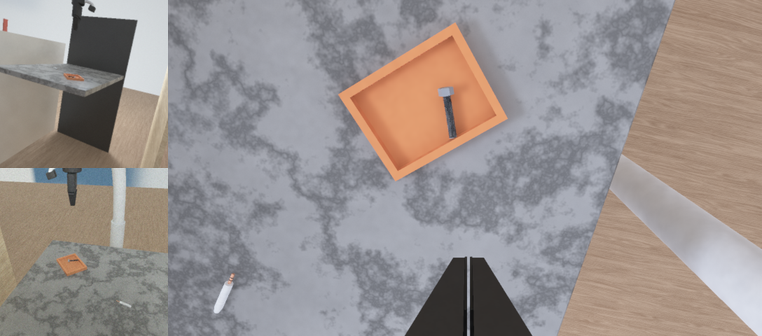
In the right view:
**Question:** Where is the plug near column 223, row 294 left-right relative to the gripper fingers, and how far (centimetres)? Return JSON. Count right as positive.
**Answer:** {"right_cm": -26.7}

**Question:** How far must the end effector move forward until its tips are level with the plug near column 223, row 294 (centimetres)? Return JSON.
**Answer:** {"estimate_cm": 25.2}

